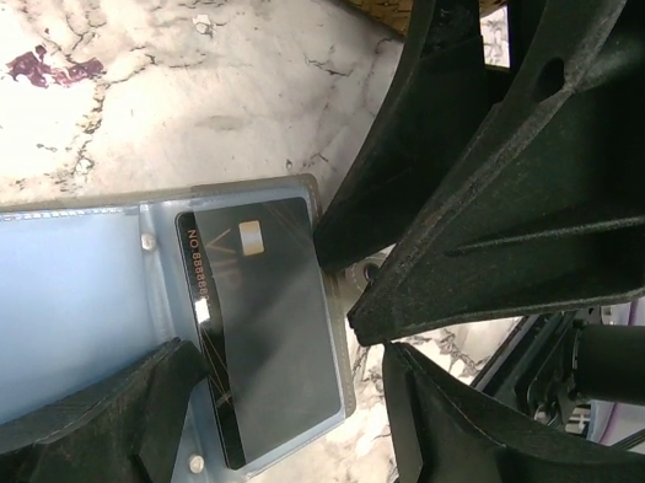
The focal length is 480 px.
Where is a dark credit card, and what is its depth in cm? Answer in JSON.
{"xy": [251, 267], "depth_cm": 16.3}
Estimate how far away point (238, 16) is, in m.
0.173
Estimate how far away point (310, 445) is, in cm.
19.9
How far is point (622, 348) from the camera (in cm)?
35.9
